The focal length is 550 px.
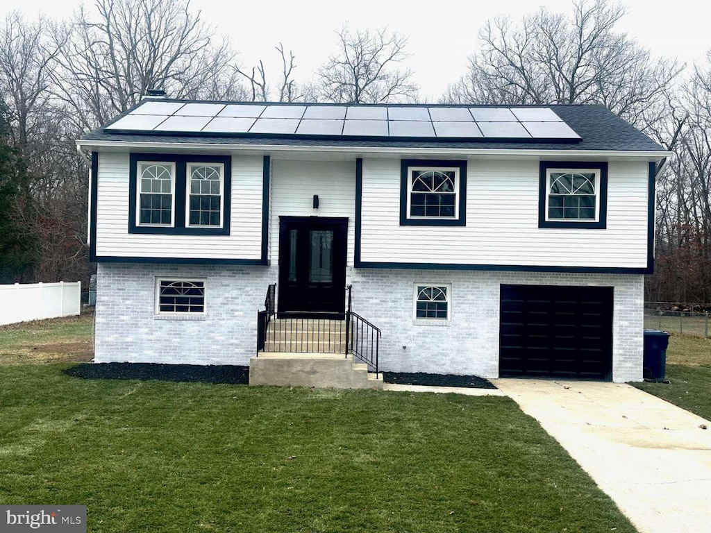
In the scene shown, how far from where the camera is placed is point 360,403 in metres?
8.23

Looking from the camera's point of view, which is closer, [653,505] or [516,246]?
[653,505]

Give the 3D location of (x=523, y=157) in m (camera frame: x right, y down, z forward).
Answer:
(3.30, -2.13, 10.73)

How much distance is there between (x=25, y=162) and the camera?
2944 cm

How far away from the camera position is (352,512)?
4609 millimetres

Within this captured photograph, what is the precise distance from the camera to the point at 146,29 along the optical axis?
29.8 m

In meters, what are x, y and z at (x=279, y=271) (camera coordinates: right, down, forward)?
(-1.58, 0.09, 11.34)

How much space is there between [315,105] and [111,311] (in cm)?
711

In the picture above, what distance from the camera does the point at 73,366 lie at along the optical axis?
10.6 metres

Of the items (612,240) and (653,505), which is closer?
(653,505)

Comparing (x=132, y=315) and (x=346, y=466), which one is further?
(x=132, y=315)

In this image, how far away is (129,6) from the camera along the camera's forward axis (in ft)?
97.1

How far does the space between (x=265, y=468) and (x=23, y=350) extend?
10.3m

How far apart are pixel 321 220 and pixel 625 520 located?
8105 millimetres

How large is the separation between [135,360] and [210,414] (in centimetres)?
425

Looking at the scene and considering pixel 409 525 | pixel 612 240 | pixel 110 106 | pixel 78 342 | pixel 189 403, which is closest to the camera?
pixel 409 525

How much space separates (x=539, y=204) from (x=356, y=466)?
711 cm

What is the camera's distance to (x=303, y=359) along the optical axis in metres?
9.41

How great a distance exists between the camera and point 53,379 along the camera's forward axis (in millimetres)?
9469

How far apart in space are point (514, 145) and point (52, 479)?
31.0 feet

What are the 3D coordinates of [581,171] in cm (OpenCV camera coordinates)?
(449, -188, 1086)

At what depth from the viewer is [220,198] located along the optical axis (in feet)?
35.8

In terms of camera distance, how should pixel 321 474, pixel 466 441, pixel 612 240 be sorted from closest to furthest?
1. pixel 321 474
2. pixel 466 441
3. pixel 612 240
